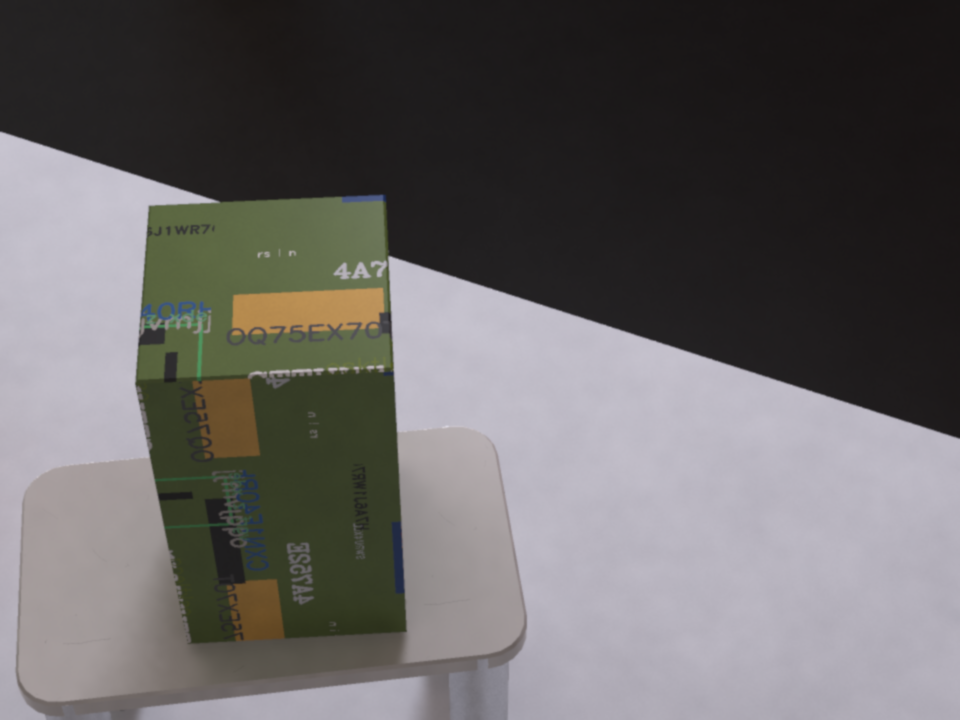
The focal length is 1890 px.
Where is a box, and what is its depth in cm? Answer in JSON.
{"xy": [274, 415], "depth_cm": 52.3}
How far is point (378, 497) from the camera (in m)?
0.553
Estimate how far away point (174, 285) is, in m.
0.534
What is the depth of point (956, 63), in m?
2.272
